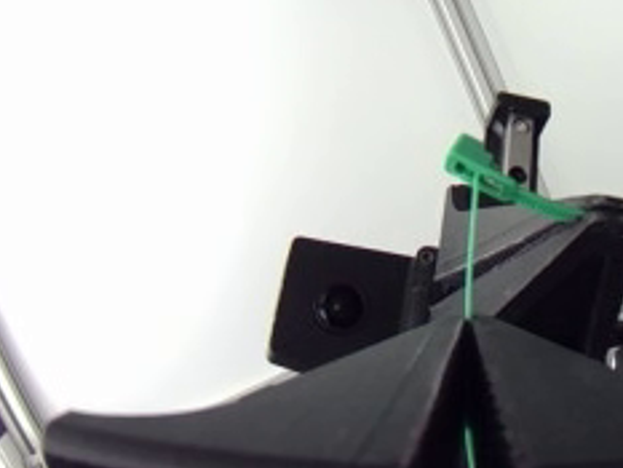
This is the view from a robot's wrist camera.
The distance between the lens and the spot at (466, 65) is 76.9cm.
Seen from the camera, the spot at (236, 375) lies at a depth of 78.5cm.
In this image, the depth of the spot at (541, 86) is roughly 67.7cm.
